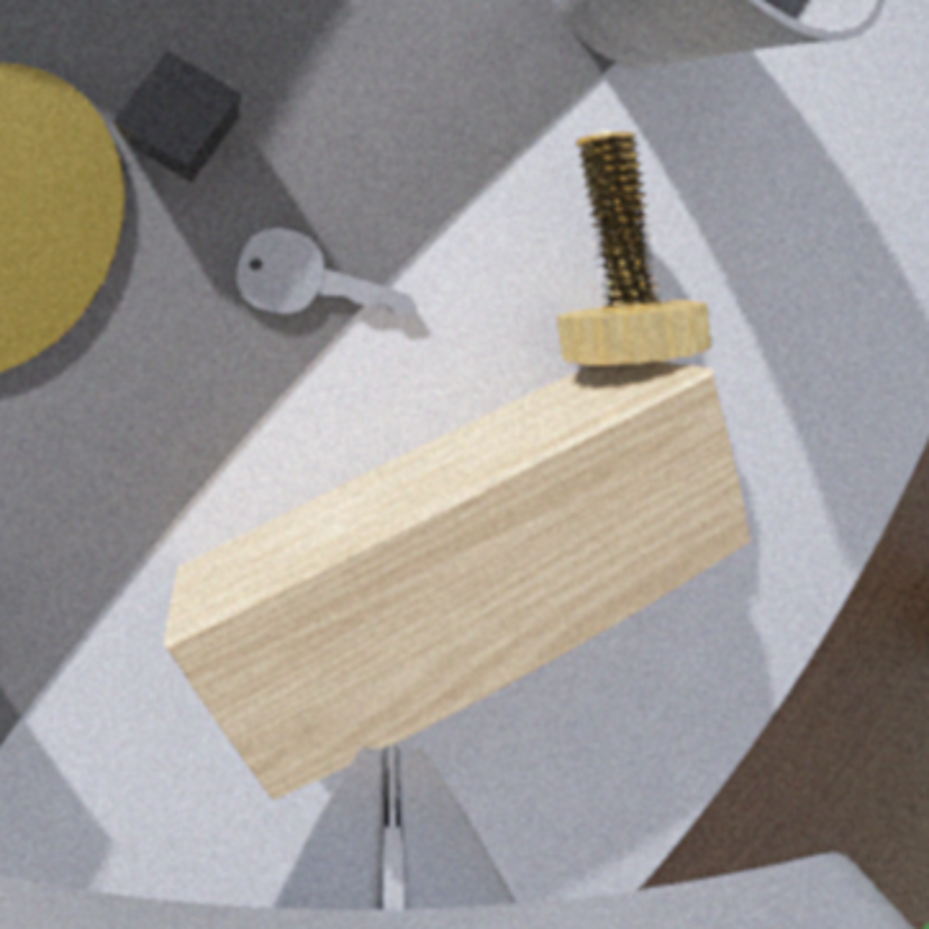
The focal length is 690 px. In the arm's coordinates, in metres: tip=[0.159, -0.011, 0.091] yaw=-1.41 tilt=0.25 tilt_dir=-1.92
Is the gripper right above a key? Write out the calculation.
Key: at (304, 275)
Where the gripper would land: (347, 646)
Gap right in the picture ≈ -0.002 m
Gap up in the picture ≈ 0.093 m
Picture right, in the arm's axes = (cos(yaw), sin(yaw)) = (cos(-1.41), sin(-1.41)) = (0.160, -0.987)
Picture up, in the arm's axes = (-sin(yaw), cos(yaw)) = (0.987, 0.160)
Move = gap right · picture right + gap up · picture up = -0.002 · (0.160, -0.987) + 0.093 · (0.987, 0.160) = (0.091, 0.017) m
Target = tip + move = (0.159, -0.011) + (0.091, 0.017) = (0.250, 0.006) m
Distance to move = √(0.091² + 0.017²) = 0.093 m
Lined up (within 0.02 m)? 0.093 ≥ 0.02, so no
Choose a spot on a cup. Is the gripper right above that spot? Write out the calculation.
Cup: at (691, 1)
Where the gripper would land: (347, 646)
Gap right in the picture ≈ 0.089 m
Gap up in the picture ≈ 0.170 m
Picture right, in the arm's axes = (cos(yaw), sin(yaw)) = (cos(-1.41), sin(-1.41)) = (0.160, -0.987)
Picture up, in the arm's axes = (-sin(yaw), cos(yaw)) = (0.987, 0.160)
Move = gap right · picture right + gap up · picture up = 0.089 · (0.160, -0.987) + 0.170 · (0.987, 0.160) = (0.182, -0.061) m
Target = tip + move = (0.159, -0.011) + (0.182, -0.061) = (0.341, -0.072) m
Distance to move = √(0.182² + (-0.061)²) = 0.192 m
Lined up (within 0.02 m)? 0.192 ≥ 0.02, so no
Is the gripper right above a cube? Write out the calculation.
Cube: at (178, 116)
Where the gripper would land: (347, 646)
Gap right in the picture ≈ -0.038 m
Gap up in the picture ≈ 0.136 m
Picture right, in the arm's axes = (cos(yaw), sin(yaw)) = (cos(-1.41), sin(-1.41)) = (0.160, -0.987)
Picture up, in the arm's axes = (-sin(yaw), cos(yaw)) = (0.987, 0.160)
Move = gap right · picture right + gap up · picture up = -0.038 · (0.160, -0.987) + 0.136 · (0.987, 0.160) = (0.128, 0.059) m
Target = tip + move = (0.159, -0.011) + (0.128, 0.059) = (0.287, 0.048) m
Distance to move = √(0.128² + 0.059²) = 0.141 m
Lined up (within 0.02 m)? 0.141 ≥ 0.02, so no
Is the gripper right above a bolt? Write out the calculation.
Bolt: at (627, 270)
Where the gripper would land: (347, 646)
Gap right in the picture ≈ 0.090 m
Gap up in the picture ≈ 0.096 m
Picture right, in the arm's axes = (cos(yaw), sin(yaw)) = (cos(-1.41), sin(-1.41)) = (0.160, -0.987)
Picture up, in the arm's axes = (-sin(yaw), cos(yaw)) = (0.987, 0.160)
Move = gap right · picture right + gap up · picture up = 0.090 · (0.160, -0.987) + 0.096 · (0.987, 0.160) = (0.109, -0.073) m
Target = tip + move = (0.159, -0.011) + (0.109, -0.073) = (0.268, -0.084) m
Distance to move = √(0.109² + (-0.073)²) = 0.131 m
Lined up (within 0.02 m)? 0.131 ≥ 0.02, so no
